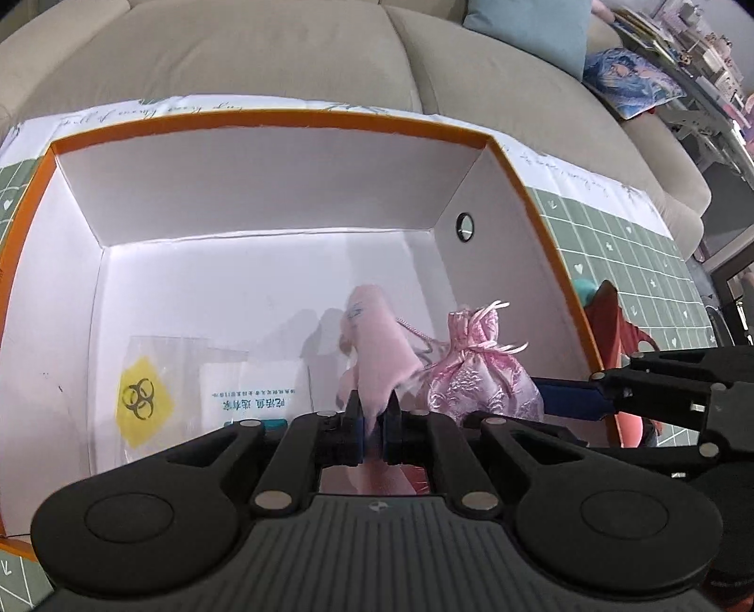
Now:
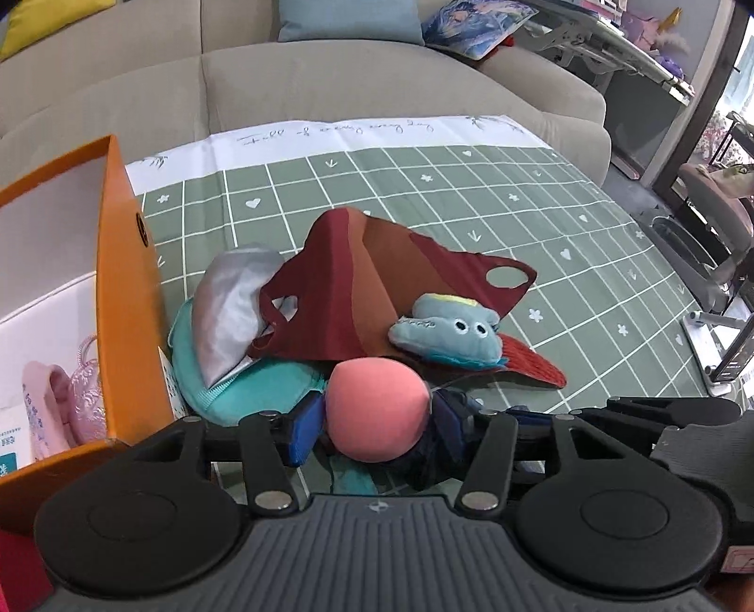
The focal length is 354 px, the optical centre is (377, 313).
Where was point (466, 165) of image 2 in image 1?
[629, 242]
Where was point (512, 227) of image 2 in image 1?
[651, 310]
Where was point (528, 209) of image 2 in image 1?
[659, 297]
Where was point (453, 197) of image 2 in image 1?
[623, 271]
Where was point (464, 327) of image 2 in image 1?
hidden
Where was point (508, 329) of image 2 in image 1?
hidden
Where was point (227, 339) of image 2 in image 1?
hidden
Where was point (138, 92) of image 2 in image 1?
[332, 22]
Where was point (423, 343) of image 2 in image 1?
hidden
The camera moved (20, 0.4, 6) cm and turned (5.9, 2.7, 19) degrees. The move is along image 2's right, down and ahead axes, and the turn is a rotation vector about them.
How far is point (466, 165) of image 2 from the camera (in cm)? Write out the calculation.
In image 1: (629, 242)
Lens distortion: too large to triangulate
Estimated depth ≈ 39.1 cm
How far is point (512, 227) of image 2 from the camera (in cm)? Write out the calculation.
In image 1: (651, 310)
Lens distortion: too large to triangulate
Estimated depth ≈ 33.0 cm
